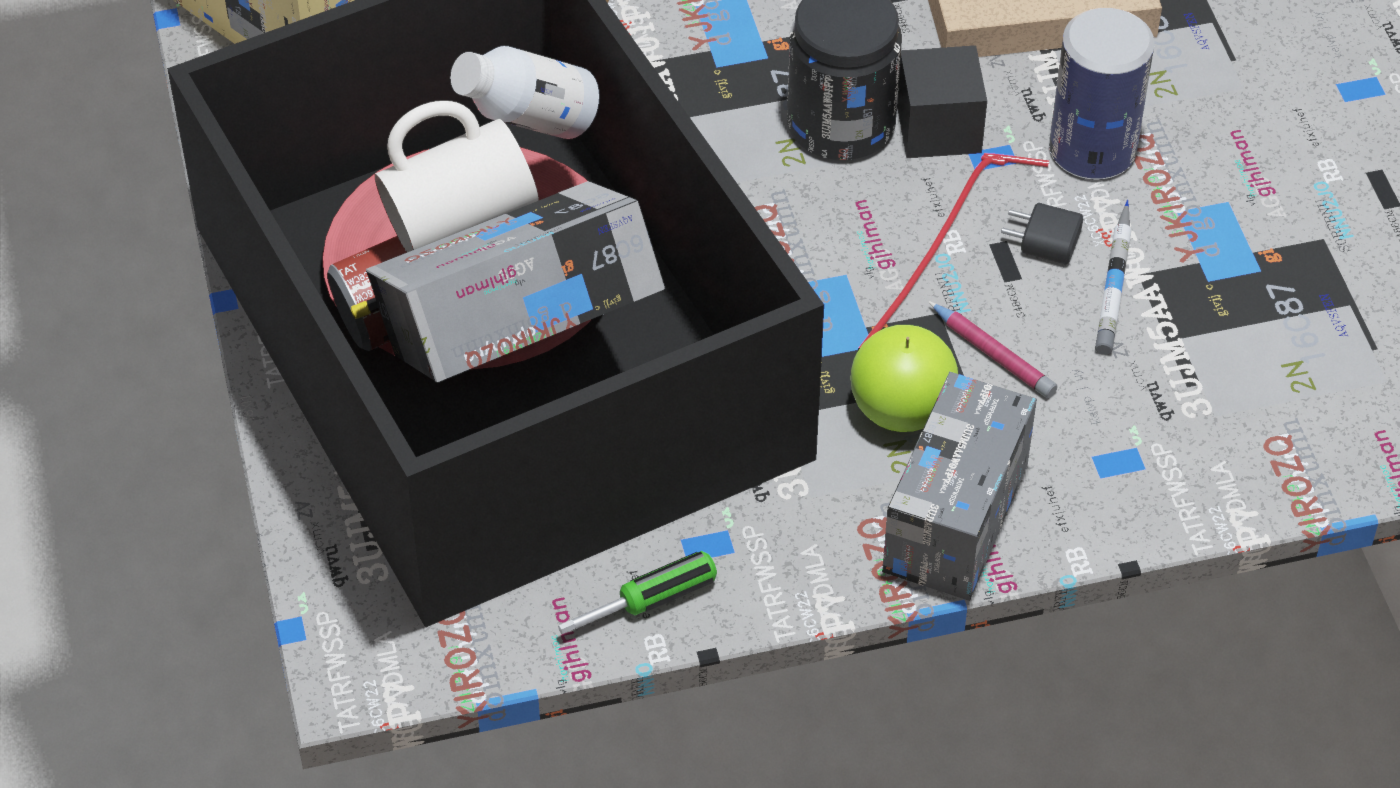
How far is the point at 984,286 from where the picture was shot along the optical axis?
2285 millimetres

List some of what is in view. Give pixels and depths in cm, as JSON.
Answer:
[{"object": "screwdriver", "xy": [655, 588], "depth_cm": 209.3}, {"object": "marker", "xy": [997, 351], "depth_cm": 223.2}]

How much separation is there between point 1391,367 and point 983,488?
355mm

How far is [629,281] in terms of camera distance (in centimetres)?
209.5

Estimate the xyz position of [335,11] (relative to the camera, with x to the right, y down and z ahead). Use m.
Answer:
(-0.258, -0.270, 2.218)

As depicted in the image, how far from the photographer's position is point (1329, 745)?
2943mm

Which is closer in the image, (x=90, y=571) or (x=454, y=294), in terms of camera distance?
(x=454, y=294)

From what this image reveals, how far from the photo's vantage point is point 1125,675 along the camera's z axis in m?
2.991

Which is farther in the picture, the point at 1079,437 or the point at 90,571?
the point at 90,571

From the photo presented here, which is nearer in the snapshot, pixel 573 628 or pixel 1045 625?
pixel 573 628

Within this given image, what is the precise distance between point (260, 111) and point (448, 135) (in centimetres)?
17.2

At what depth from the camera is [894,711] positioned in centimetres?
296.6

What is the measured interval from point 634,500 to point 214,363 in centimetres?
120.5

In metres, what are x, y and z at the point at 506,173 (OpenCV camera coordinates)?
(-0.132, -0.151, 2.145)

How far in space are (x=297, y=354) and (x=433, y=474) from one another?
214mm

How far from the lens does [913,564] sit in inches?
82.95

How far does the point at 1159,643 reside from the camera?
301.4 cm

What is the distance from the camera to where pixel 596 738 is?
116.02 inches
